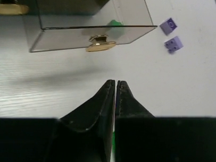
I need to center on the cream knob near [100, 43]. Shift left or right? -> Left.
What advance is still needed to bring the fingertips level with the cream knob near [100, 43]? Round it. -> About 10 centimetres.
